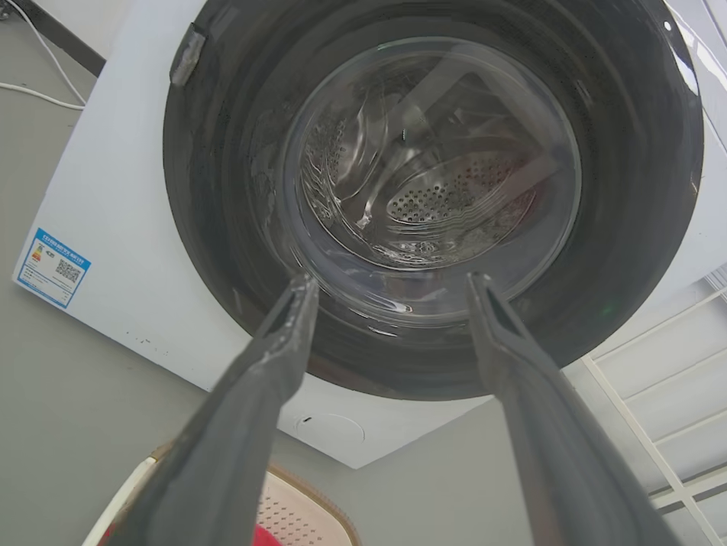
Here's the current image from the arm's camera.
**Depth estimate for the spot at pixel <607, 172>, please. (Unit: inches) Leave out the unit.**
12

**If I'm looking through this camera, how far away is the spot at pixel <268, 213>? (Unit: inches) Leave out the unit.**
16

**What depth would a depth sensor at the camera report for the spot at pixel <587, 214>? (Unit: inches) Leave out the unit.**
14

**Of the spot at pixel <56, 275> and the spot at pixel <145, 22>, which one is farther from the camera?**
spot at pixel <56, 275>

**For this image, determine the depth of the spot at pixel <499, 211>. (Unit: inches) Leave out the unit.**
16

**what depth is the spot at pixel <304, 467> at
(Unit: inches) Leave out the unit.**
27

